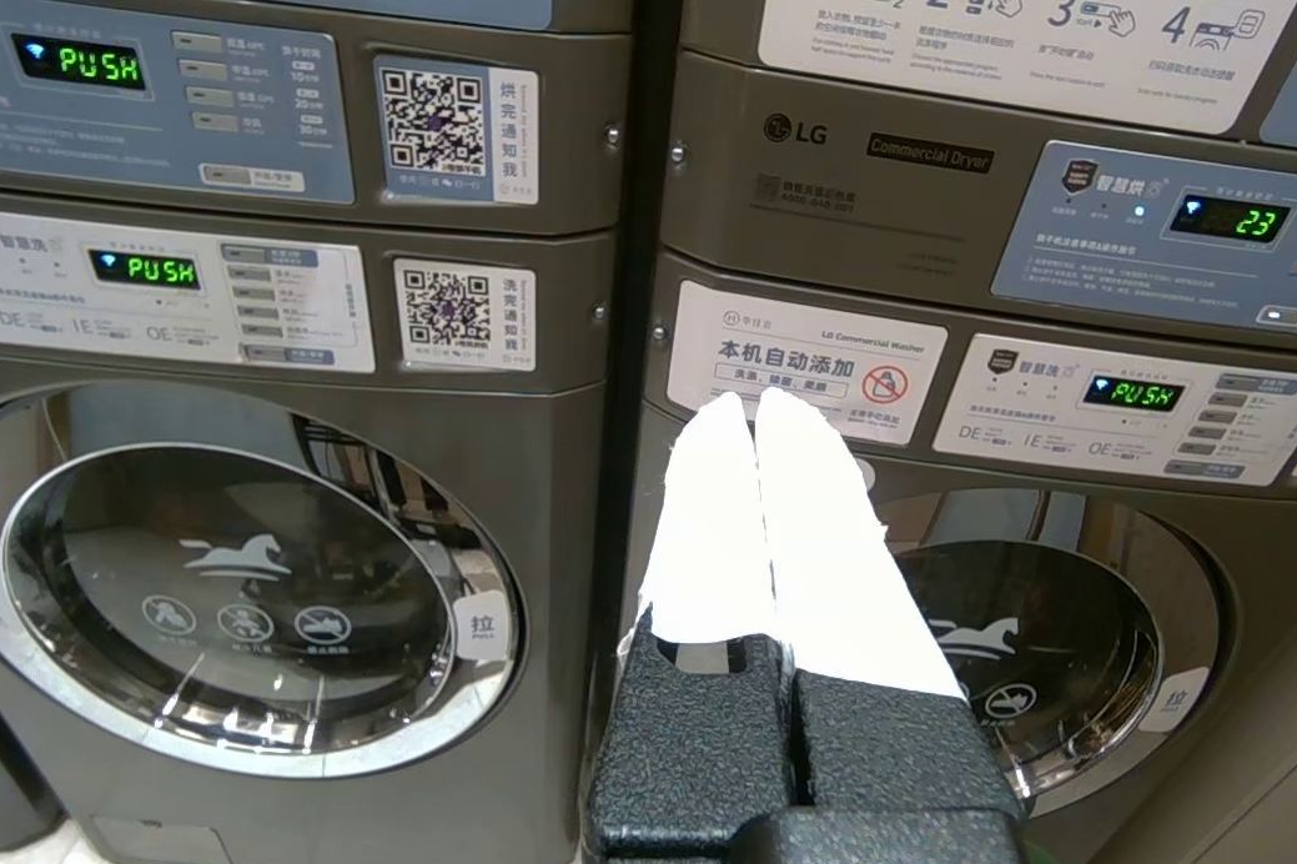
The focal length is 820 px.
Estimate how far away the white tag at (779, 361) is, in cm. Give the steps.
Actual span ≈ 18.9 cm
Edges: (673, 342), (928, 388)
Span in pixels = √((928 − 673)² + (388 − 342)²) = 259 px
Depth = focal length × actual span ÷ span in pixels = 820 × 18.9 ÷ 259 = 59.8 cm
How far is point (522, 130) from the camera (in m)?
0.516
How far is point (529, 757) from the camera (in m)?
0.959
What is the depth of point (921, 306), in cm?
55.4
